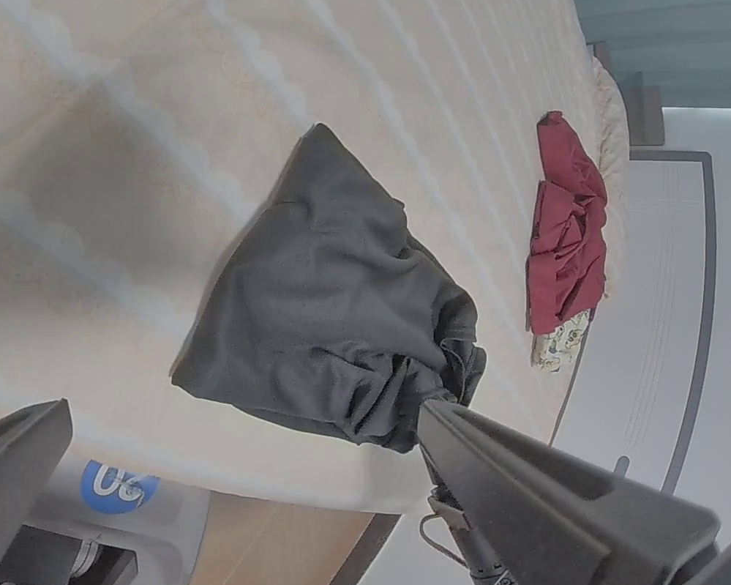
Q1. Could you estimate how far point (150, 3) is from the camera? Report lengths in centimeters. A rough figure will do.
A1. 13 cm or so.

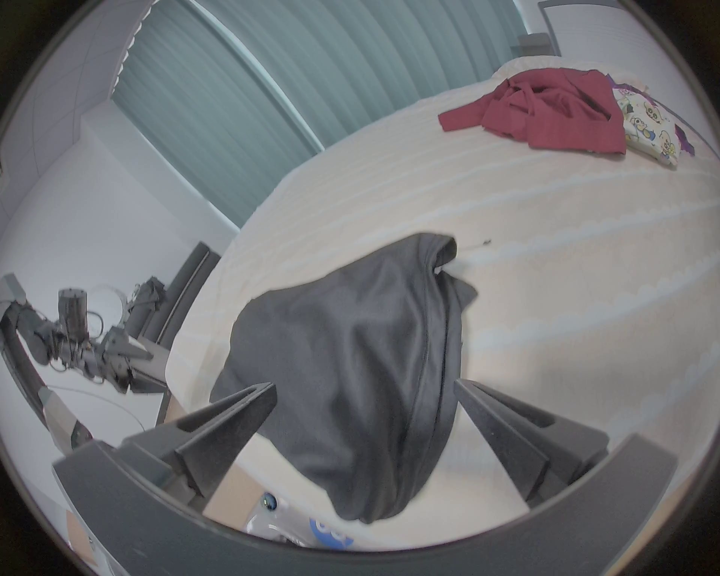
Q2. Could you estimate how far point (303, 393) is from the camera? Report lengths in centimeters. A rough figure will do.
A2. 14 cm or so.

